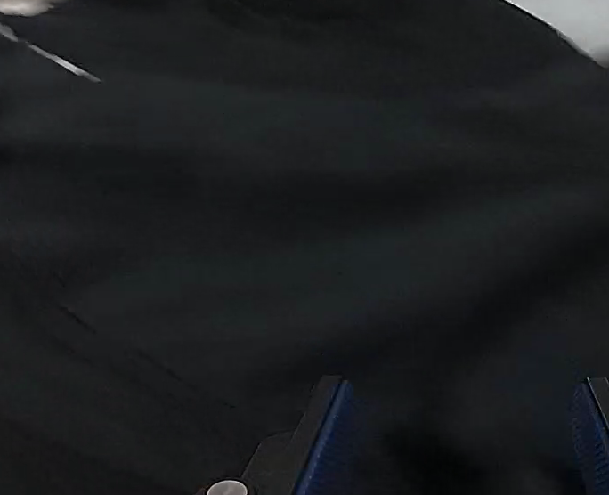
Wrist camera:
How far apart are the spot at pixel column 304, row 303 and the spot at pixel column 304, row 71 in real space, point to point? Round it. Don't use digits.
=> Sixteen centimetres.
distance the spot at pixel column 606, row 204 and the spot at pixel column 410, row 199
Round it. Don't use digits.
=> Nine centimetres.
Give me the range from the camera to the spot at pixel column 606, row 204. Round it. Don't use digits.
=> Twenty-two centimetres.
Checking: how far is the spot at pixel column 210, row 184 from the spot at pixel column 520, row 207? Round it. Don't use digits.
=> Thirteen centimetres.
How far from the camera would you say the spot at pixel column 304, row 303 is? Round it. Don't use digits.
=> Twenty centimetres.
So how far away from us is the spot at pixel column 304, row 71 in this picture? Round it. Don't use digits.
=> Thirty-one centimetres.
How far away from the viewer does the spot at pixel column 410, row 199 sit? Round it. Don't use digits.
=> Twenty-three centimetres.
